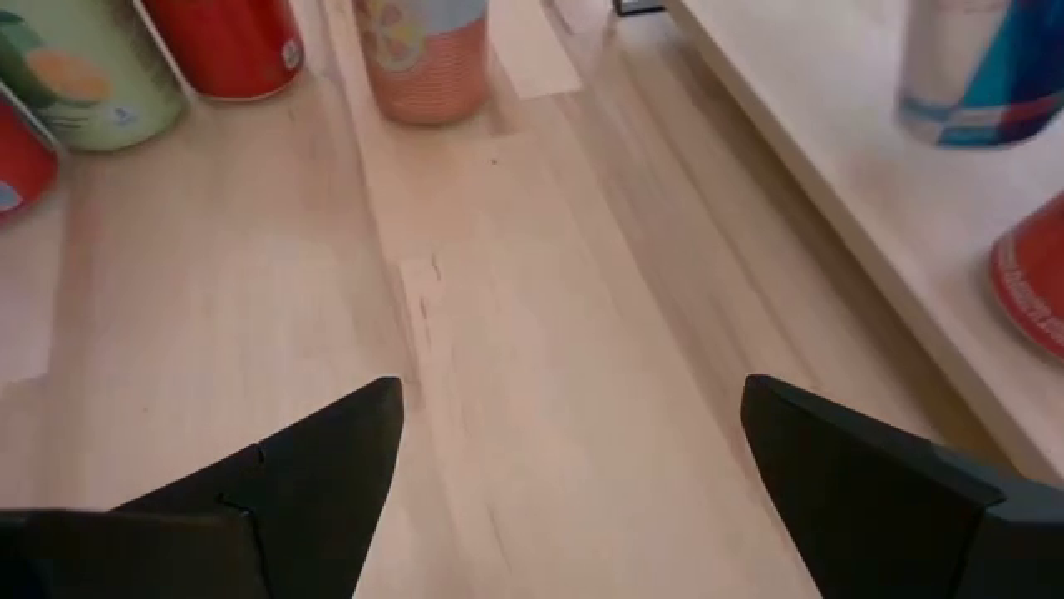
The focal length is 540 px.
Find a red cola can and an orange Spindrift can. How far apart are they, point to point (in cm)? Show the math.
Red cola can: at (235, 42), depth ≈ 26.3 cm
Orange Spindrift can: at (423, 34), depth ≈ 24.5 cm
Offset across the image ≈ 9.7 cm
Depth offset = 26.3 − 24.5 = 1.8 cm
Total distance = √(offset across the image² + depth offset²) = √(9.7² + 1.8²) = 9.9 cm
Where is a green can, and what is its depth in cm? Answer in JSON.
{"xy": [87, 72], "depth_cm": 23.4}
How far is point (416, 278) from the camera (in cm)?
24.5
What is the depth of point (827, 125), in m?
0.247
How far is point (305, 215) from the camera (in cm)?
25.9
